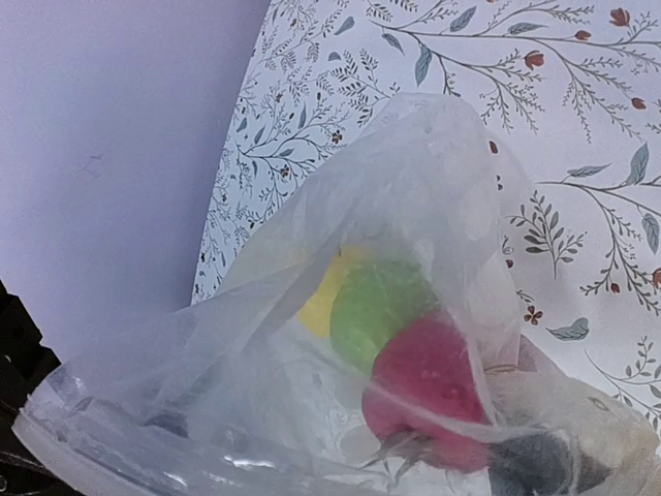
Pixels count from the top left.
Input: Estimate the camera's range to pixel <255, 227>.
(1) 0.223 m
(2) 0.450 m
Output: 2
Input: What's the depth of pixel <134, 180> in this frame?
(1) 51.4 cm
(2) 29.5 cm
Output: 1
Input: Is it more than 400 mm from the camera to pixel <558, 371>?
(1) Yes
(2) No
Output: 2
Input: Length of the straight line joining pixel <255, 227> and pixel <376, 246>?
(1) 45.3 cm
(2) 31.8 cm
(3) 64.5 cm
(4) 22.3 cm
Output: 4
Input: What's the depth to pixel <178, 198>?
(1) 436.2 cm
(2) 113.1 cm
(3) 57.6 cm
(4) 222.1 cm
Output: 3
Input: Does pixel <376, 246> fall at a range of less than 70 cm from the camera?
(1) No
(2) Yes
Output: 2
